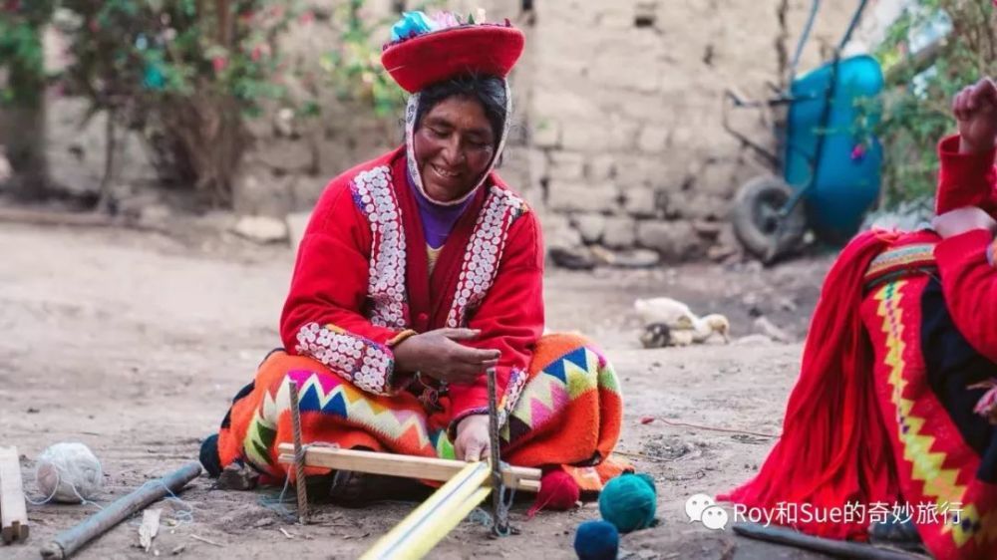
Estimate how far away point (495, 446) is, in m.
2.361
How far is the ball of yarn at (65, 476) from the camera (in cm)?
267.8
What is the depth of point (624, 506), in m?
2.426
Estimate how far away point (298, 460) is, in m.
2.482
